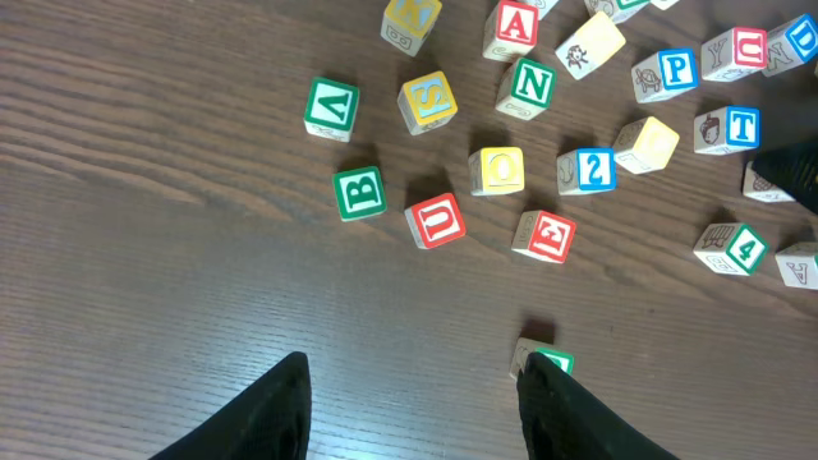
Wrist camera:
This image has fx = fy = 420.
To wedge a folded napkin into the gap between the wooden cube at pixel (x=731, y=248) and the yellow block at pixel (x=601, y=36), which side of the wooden cube at pixel (x=731, y=248) should it go against, from the camera's view: right or left?
left

Looking at a see-through print of this image from the printed side, is the wooden cube at pixel (x=731, y=248) to the right or left of the yellow block at pixel (x=601, y=36)?
right

If fog creeps into the image from the top edge, which of the yellow block at pixel (x=601, y=36) or the wooden cube at pixel (x=731, y=248) is swallowed first?
the yellow block

